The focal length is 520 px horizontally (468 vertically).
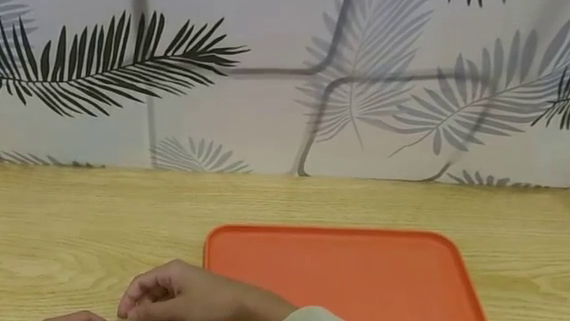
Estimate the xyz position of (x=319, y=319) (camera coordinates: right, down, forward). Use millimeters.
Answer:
(28, 142, 412)

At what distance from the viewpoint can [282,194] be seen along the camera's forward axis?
2.264 feet

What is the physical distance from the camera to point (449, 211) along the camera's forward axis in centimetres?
70.8

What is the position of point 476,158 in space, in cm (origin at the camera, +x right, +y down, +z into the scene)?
(24.0, 0.0, 70.2)

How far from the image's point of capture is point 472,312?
0.573m

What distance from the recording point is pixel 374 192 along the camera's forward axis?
2.328 feet

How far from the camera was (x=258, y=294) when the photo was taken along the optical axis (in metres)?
0.442

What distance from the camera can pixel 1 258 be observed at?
546 millimetres

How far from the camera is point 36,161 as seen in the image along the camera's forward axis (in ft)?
2.131

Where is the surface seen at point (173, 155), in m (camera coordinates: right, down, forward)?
(-0.144, -0.007, 0.661)

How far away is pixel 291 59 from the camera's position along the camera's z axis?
1.816 feet

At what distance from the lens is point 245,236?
0.602 m
